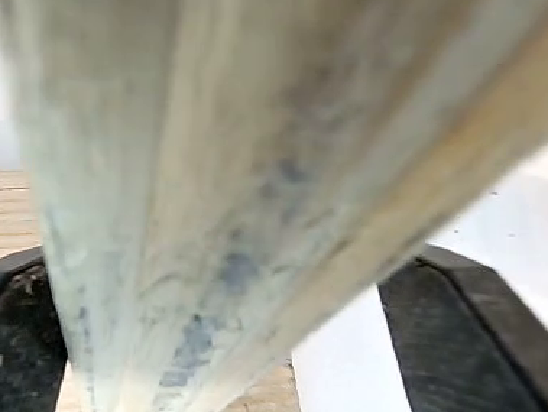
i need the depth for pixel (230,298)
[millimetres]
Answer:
61 millimetres
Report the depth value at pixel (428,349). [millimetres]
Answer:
77 millimetres
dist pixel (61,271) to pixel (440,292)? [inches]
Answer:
2.3 inches
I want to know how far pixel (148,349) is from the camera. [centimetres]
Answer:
7.0 centimetres
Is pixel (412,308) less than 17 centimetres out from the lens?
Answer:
yes
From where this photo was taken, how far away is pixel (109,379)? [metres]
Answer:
0.078 metres
